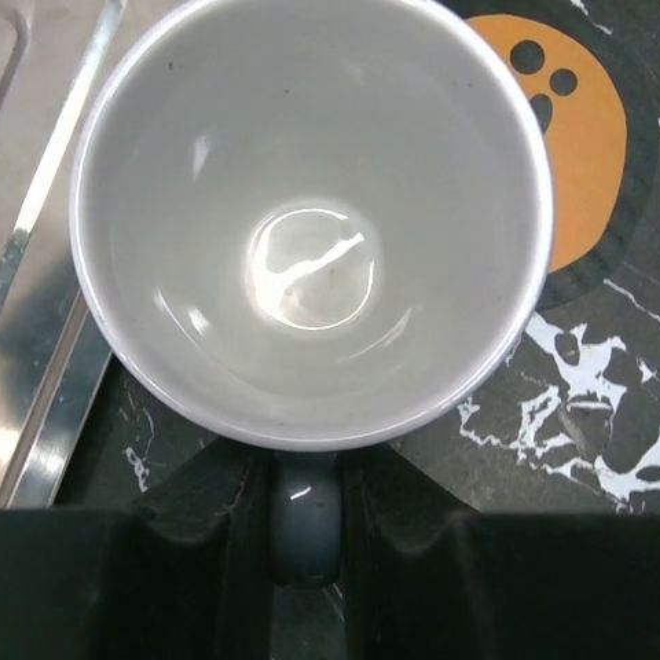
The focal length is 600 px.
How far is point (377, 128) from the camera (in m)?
0.107
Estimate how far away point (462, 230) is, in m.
0.102
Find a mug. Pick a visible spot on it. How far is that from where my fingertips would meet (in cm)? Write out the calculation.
Where the fingertips would meet: at (307, 406), depth ≈ 14.9 cm
Mug: at (312, 209), depth ≈ 12.5 cm
Forward = object depth − fingertip depth = 12.5 − 14.9 = -2.4 cm
Right of the fingertips ≈ 0.2 cm
Down from the fingertips ≈ -4.4 cm
Straight-line distance = √(forward² + right² + down²) = √((-2.4)² + 0.2² + (-4.4)²) = 5.0 cm
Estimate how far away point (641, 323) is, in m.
0.166
